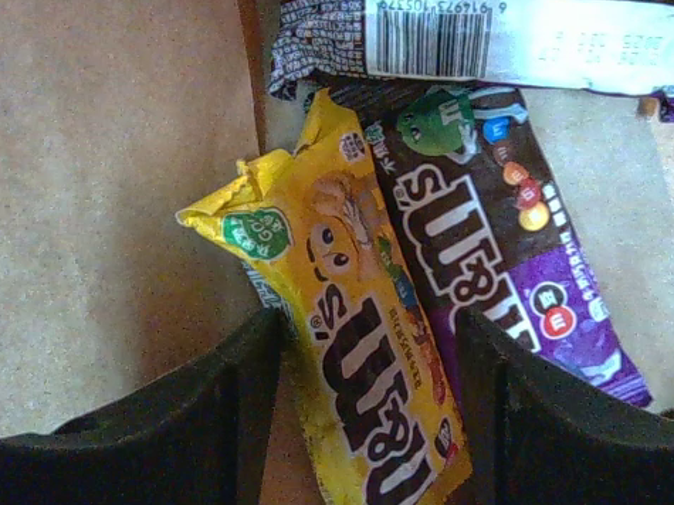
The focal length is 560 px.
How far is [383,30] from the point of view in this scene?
137mm

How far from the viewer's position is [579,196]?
0.166 m

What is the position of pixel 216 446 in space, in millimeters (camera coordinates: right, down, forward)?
(-18, 29, 85)

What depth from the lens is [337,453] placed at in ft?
0.445

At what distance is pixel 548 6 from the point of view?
0.128m

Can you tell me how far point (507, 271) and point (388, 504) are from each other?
7.3 centimetres

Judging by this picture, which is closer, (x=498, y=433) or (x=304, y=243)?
(x=498, y=433)

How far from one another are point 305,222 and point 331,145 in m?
0.025

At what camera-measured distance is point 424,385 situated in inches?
5.95

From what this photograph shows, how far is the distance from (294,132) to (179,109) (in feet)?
0.102

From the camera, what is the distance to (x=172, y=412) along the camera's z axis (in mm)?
81

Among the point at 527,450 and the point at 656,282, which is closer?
the point at 527,450

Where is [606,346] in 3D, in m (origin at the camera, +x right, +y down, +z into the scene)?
(0.083, 0.029, 0.166)

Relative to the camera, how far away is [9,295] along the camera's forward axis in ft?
0.431

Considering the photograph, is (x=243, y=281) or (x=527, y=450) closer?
(x=527, y=450)

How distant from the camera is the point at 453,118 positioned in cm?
15.7

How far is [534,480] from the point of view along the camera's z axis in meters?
0.072

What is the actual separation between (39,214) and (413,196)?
9.6 cm

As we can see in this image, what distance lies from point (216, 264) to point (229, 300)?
0.033 ft

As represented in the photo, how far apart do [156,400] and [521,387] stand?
2.28 inches

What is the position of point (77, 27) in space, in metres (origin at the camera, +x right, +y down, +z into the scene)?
(-0.062, -0.053, 0.136)
